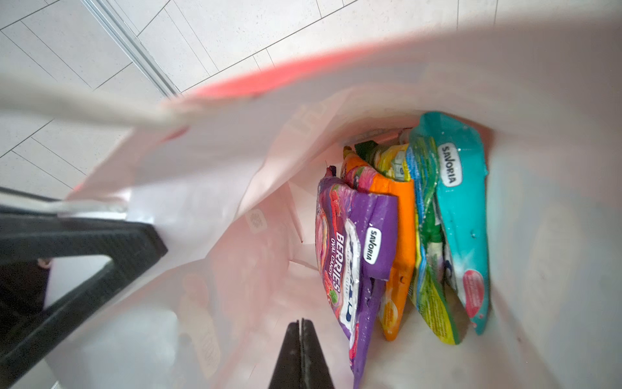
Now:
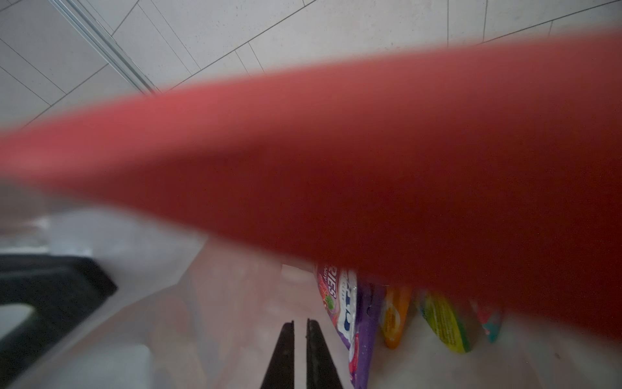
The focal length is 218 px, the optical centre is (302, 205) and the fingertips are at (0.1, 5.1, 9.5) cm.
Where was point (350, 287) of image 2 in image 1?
[353, 281]
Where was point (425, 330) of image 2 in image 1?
[420, 325]
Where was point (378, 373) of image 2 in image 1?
[376, 361]
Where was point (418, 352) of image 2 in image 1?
[413, 345]
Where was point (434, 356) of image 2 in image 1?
[428, 348]
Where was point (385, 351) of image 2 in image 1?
[383, 342]
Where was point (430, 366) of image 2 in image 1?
[422, 358]
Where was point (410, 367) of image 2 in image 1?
[406, 357]
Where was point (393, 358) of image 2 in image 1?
[390, 349]
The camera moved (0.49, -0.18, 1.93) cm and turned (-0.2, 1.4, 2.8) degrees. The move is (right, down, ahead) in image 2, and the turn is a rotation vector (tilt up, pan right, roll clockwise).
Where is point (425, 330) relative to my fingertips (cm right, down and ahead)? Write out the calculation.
Match in image 1: (420, 325)
Lens distortion: small
Without the rotation = (420, 325) rotated by (0.2, -1.4, -2.8) degrees = (419, 317)
Parallax in y = 317 - 330 = -13 px
Pixels from centre = 317 - 205 = 112 px
Depth = (focal length * move down - pixels from centre * move ahead) / parallax = (218 * (-0.18) - 112 * 1.93) / (-13) = (-39.24 - 216.16) / (-13) = -255.4 / (-13) = 19.6 cm
Right of the camera ~ 11.1 cm
Down from the camera ~ 10.5 cm
From the fingertips = (right, down, depth) - fingertips = (11.1, 10.5, 19.6) - (0.1, 5.1, 9.5) = (11.0, 5.4, 10.1) cm
Between the fingers? no
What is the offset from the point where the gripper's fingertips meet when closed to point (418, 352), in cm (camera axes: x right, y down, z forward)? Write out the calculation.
Match in image 1: (413, 345)
Lens distortion: small
Without the rotation = (413, 345) rotated by (0.2, -1.4, -2.8) degrees = (413, 337)
Parallax in y = 337 - 352 = -15 px
Pixels from centre = 337 - 205 = 132 px
Depth = (focal length * move down - pixels from centre * move ahead) / parallax = (218 * (-0.18) - 132 * 1.93) / (-15) = (-39.24 - 254.76) / (-15) = -294 / (-15) = 19.6 cm
Right of the camera ~ 10.5 cm
Down from the camera ~ 12.3 cm
From the fingertips = (right, down, depth) - fingertips = (10.5, 12.3, 19.6) - (0.1, 5.1, 9.5) = (10.4, 7.2, 10.1) cm
Between the fingers? no
